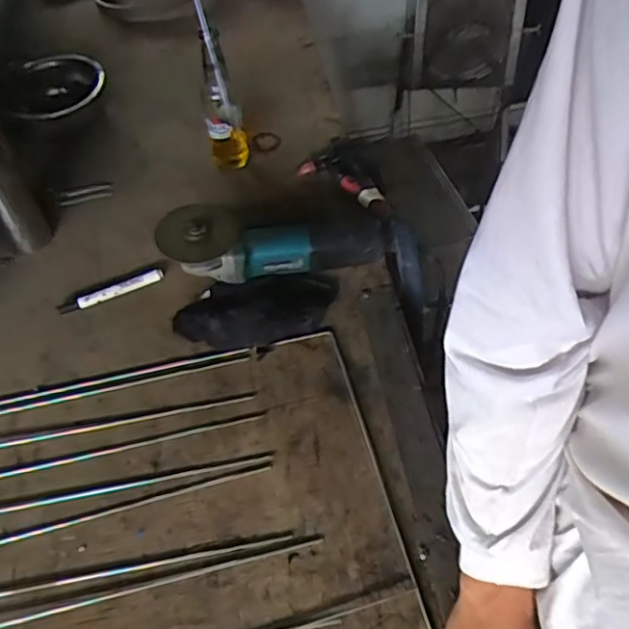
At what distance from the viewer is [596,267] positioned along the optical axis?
0.353 m

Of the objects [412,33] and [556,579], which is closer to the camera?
[556,579]

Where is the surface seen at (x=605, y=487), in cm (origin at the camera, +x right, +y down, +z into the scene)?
(17.0, 10.1, 36.6)

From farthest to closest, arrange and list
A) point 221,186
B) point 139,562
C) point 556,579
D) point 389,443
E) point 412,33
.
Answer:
point 412,33 > point 221,186 > point 389,443 > point 139,562 > point 556,579

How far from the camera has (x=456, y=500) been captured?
1.542 feet

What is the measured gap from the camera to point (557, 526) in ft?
1.439

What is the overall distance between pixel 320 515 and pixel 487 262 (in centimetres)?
37.2

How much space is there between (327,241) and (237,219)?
127mm

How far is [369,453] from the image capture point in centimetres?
68.1

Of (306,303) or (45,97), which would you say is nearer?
(306,303)

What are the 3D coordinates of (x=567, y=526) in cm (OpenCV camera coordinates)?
(17.4, 14.5, 43.0)

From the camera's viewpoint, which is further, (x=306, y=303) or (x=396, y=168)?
(x=396, y=168)

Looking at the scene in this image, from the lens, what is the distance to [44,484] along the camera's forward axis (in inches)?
26.36

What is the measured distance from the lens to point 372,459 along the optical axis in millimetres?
677

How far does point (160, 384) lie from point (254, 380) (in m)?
0.115

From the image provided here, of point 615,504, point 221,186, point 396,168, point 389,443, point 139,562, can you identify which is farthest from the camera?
point 396,168

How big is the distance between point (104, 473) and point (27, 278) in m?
0.320

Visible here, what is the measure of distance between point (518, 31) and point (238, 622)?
5.626 ft

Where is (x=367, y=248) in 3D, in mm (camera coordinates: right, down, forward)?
(70, -89, 821)

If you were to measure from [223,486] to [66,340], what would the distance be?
0.295 m

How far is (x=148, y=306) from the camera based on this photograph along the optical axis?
81.5 centimetres

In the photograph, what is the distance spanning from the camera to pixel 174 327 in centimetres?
77.6

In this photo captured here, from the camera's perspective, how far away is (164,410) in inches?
28.38
